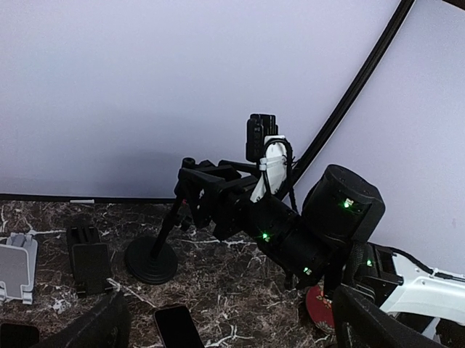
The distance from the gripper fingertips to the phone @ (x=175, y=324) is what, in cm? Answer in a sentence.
The separation between the fingertips and the phone @ (x=175, y=324) measures 38.1cm.
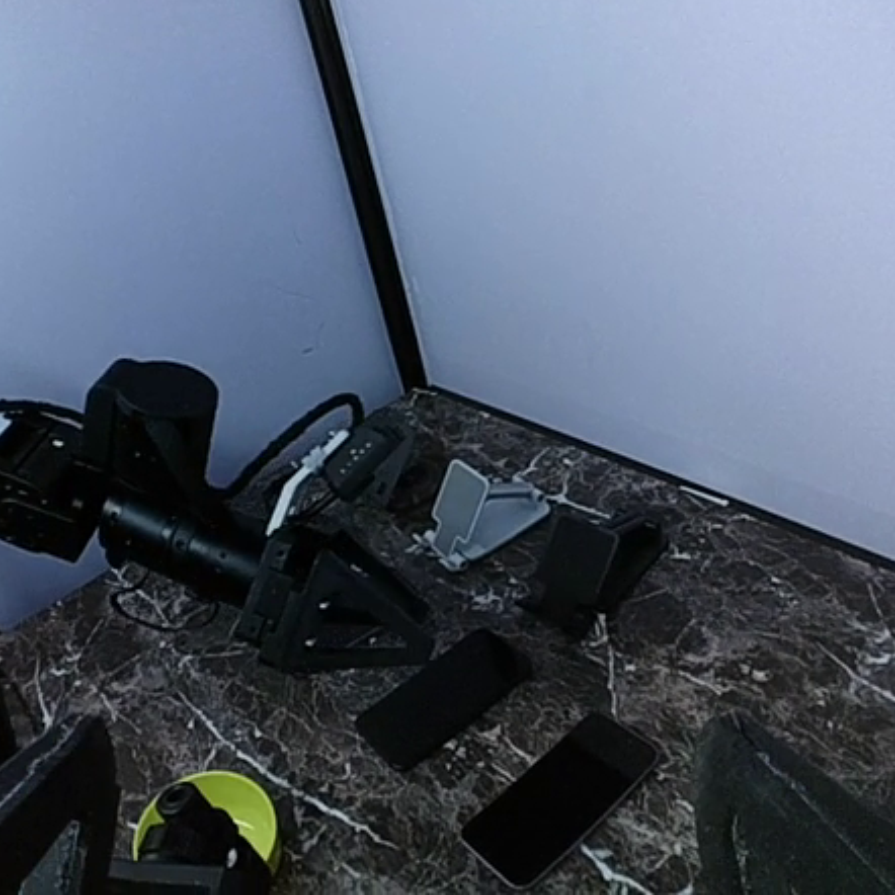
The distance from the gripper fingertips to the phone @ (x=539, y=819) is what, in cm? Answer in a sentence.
The separation between the fingertips and the phone @ (x=539, y=819) measures 41.4cm.
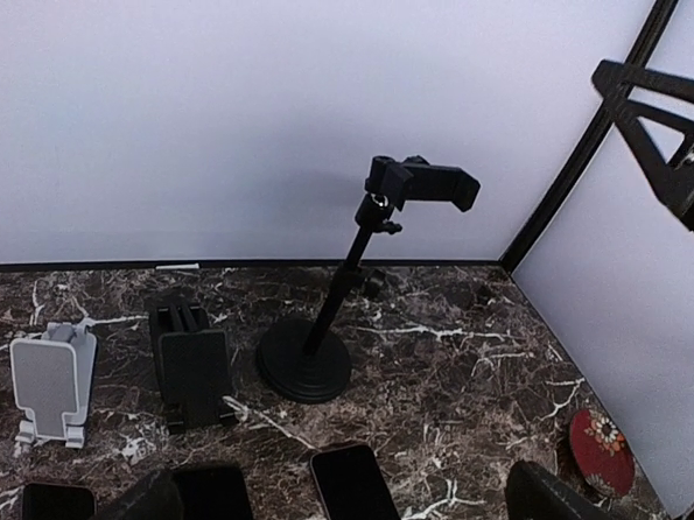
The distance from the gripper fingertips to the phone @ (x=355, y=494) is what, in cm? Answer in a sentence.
The separation between the fingertips and the phone @ (x=355, y=494) measures 30.3cm.
